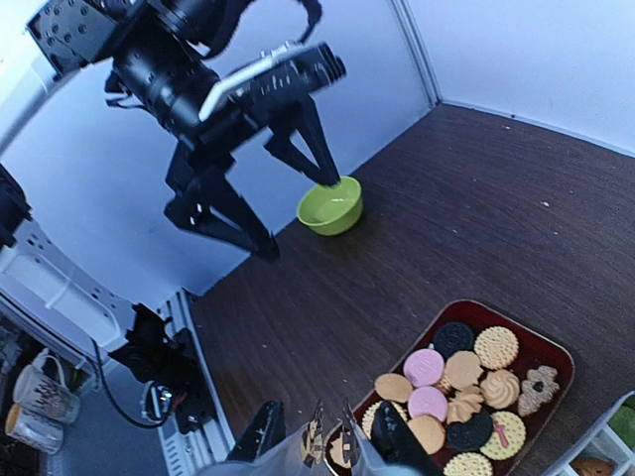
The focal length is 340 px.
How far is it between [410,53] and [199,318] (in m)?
0.712

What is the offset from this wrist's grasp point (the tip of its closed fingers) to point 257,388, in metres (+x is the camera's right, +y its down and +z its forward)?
(-0.090, 0.153, 0.327)

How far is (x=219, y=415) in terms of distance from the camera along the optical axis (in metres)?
0.411

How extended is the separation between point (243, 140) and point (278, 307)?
321 mm

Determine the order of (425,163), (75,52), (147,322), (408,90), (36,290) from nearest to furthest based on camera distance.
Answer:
(75,52) < (36,290) < (147,322) < (425,163) < (408,90)

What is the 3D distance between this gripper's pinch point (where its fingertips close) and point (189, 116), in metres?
0.207

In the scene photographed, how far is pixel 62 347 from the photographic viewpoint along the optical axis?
560 millimetres

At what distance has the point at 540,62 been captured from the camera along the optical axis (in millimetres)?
440

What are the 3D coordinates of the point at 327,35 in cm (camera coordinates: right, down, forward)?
(1.0, -39.2, 58.0)

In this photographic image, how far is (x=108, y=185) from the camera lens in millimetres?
507

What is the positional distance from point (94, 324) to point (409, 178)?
1.758 feet

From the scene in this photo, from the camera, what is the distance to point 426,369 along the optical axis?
0.319m

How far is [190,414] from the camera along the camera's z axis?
0.418m

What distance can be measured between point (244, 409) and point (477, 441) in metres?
0.297

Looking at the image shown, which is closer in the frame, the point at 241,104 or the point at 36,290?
the point at 241,104

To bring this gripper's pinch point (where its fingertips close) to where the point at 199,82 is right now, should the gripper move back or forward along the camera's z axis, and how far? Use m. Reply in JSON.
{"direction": "forward", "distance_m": 0.123}

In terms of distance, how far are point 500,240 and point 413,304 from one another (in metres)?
0.146

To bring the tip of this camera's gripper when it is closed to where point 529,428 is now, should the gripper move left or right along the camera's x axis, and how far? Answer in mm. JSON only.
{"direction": "right", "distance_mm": 193}

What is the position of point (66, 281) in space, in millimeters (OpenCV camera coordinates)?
(-295, 53, 309)

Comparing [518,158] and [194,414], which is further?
[518,158]

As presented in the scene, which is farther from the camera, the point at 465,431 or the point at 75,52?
the point at 465,431

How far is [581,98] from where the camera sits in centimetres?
41.1

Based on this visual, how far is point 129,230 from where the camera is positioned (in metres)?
0.557

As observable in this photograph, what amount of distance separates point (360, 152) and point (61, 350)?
0.812m

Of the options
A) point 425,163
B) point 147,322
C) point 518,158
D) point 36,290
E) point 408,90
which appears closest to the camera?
point 36,290

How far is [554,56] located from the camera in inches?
15.98

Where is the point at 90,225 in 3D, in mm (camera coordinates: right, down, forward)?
(-425, -18, 517)
